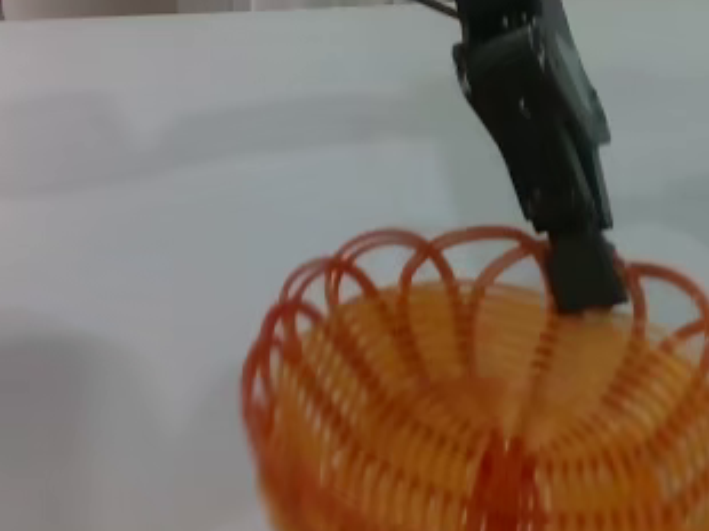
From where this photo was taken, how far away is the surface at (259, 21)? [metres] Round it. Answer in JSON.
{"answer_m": 0.85}
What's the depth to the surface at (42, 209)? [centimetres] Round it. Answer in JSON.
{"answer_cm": 60}
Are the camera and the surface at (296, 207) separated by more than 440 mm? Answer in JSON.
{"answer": true}
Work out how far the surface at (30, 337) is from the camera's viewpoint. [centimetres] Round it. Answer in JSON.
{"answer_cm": 50}
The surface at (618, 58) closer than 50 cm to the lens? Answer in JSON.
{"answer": false}
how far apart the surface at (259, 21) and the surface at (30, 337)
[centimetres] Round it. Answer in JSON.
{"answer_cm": 39}
